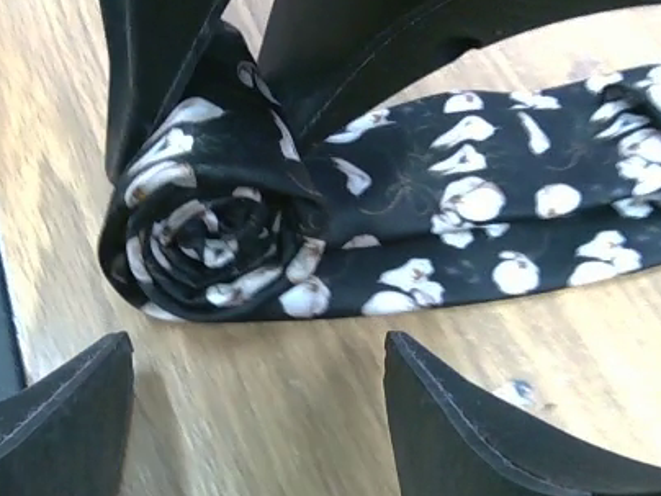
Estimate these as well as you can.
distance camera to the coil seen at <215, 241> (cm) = 14.1
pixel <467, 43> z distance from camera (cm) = 11.7
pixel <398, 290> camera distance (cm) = 17.1
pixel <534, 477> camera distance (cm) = 6.9
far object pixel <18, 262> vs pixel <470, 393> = pixel <18, 262>
